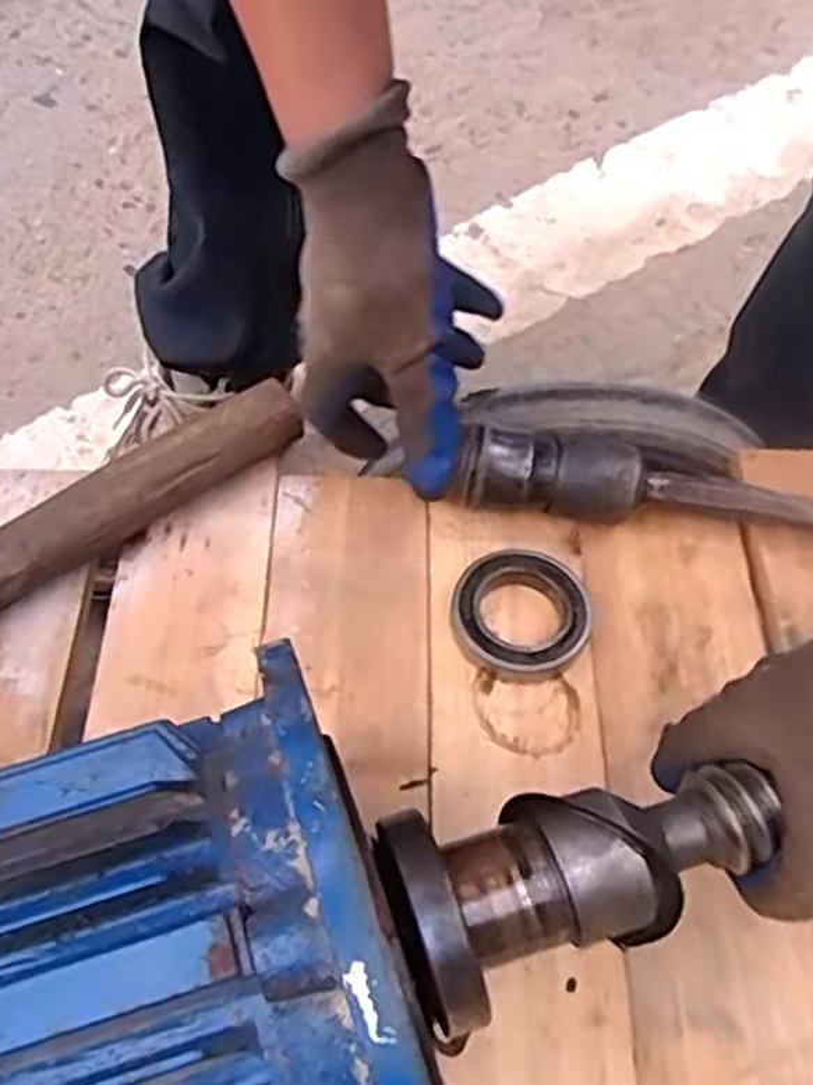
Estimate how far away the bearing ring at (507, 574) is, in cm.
45.0
